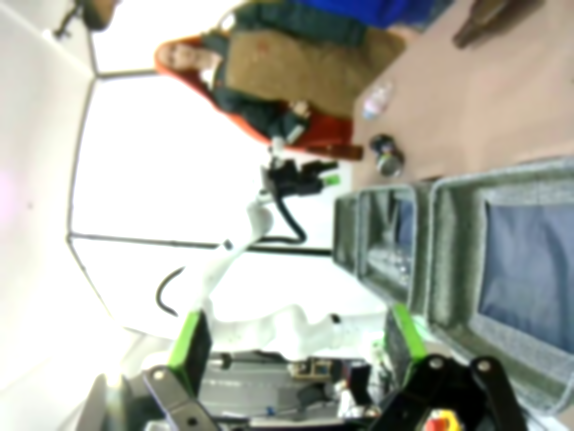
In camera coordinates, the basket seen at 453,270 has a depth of 0.43 m.
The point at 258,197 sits 0.78 m from the camera.
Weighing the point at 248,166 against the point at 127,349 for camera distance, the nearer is the point at 248,166.
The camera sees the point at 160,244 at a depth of 1.55 m.
